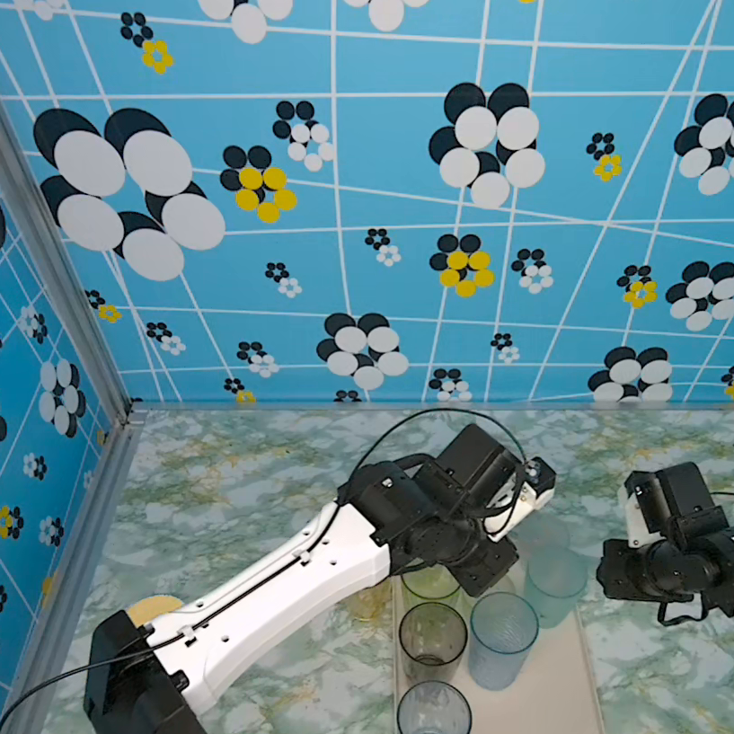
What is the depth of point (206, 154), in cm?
91.8
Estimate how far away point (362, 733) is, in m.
0.861
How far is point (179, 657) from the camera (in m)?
0.444
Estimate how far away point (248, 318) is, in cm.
113.4
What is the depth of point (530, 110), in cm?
87.2
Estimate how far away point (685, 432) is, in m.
1.188
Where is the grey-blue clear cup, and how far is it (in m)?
(432, 728), 0.842 m
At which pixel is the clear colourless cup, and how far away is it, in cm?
(541, 531), 97.7 cm
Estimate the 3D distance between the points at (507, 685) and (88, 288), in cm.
89.3
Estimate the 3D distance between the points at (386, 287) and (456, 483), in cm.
60.6
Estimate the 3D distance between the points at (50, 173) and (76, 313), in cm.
22.1
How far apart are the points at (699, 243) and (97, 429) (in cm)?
106.1
